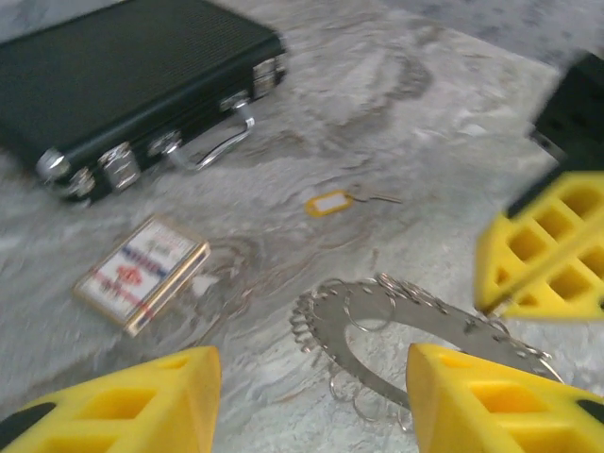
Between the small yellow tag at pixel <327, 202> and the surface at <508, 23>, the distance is 20.0in.
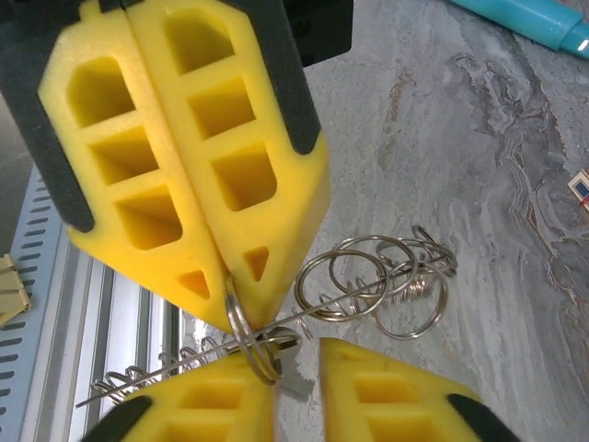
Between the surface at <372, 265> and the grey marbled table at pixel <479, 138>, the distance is 5.8in.
